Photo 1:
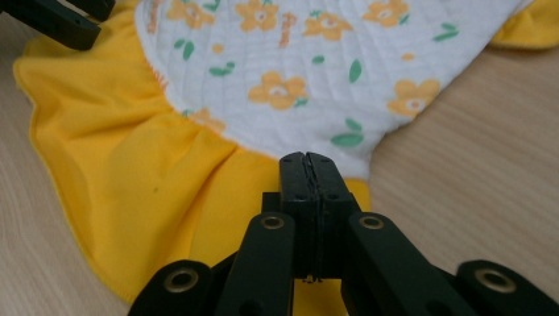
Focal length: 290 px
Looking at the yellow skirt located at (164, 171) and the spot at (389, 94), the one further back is the spot at (389, 94).
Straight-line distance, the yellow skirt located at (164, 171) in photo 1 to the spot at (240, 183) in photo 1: 4 centimetres.
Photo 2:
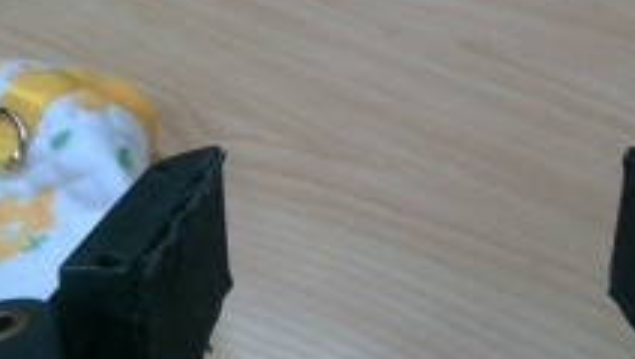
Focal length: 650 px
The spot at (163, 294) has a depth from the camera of 7 centimetres.
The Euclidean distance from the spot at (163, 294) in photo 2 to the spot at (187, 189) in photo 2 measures 2 centimetres.
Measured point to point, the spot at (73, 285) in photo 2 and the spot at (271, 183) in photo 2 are 19 centimetres apart.
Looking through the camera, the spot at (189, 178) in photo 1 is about 12 centimetres away.
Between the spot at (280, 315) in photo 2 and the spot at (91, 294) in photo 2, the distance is 16 centimetres.
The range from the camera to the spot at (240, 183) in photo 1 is 12 centimetres.
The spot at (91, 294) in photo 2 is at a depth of 7 centimetres.
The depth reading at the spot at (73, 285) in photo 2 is 7 centimetres.
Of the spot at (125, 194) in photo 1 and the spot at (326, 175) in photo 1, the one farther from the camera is the spot at (125, 194) in photo 1.
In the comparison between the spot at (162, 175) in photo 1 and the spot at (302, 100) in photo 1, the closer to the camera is the spot at (162, 175) in photo 1.
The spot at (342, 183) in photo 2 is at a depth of 26 centimetres.
